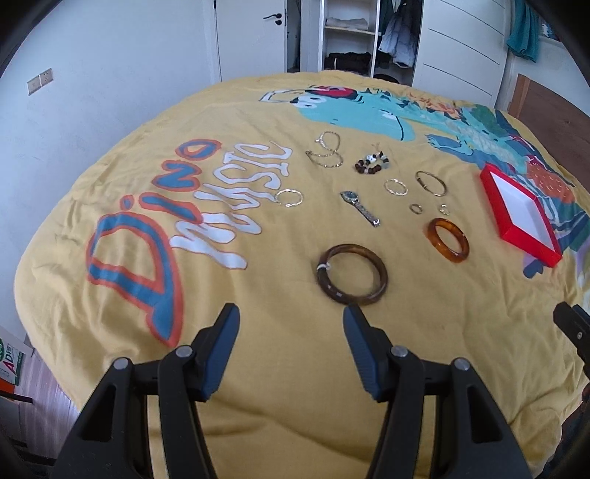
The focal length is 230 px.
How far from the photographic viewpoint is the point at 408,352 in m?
0.070

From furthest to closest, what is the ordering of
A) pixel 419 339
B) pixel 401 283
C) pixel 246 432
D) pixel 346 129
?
pixel 346 129, pixel 401 283, pixel 419 339, pixel 246 432

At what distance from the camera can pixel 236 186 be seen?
31.6 centimetres

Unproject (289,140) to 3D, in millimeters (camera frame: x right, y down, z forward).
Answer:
(-5, -214, 413)

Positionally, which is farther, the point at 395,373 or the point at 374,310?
the point at 374,310

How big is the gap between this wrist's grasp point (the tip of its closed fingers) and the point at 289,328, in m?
0.072

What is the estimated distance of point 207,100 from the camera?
2.144ft

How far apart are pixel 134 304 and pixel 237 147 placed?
328 mm

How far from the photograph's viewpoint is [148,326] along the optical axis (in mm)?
182

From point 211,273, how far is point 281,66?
1898 millimetres

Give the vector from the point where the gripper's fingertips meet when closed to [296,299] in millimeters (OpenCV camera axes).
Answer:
(5, 13, 81)

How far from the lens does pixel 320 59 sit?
1110 millimetres

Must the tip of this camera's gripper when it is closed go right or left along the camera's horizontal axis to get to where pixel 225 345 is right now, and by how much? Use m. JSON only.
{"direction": "left", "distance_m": 0.028}

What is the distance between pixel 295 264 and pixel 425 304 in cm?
14.9

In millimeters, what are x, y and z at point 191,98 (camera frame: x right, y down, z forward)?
(-436, -650, 749)

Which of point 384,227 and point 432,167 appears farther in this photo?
point 432,167

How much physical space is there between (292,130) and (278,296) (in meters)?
0.383

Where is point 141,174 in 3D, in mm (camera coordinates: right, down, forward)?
(-297, -146, 358)

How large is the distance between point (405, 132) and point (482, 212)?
299mm

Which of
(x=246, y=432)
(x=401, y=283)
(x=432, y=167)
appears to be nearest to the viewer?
(x=246, y=432)

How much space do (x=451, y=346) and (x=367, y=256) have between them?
0.142 metres

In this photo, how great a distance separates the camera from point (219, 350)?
8.0cm

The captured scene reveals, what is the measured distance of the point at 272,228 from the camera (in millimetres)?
267

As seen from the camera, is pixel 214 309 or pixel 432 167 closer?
pixel 214 309

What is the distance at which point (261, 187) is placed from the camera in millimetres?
317

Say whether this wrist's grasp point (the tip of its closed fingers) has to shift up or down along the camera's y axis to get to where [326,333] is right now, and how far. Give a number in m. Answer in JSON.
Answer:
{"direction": "down", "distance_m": 0.041}

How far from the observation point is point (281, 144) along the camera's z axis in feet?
1.311
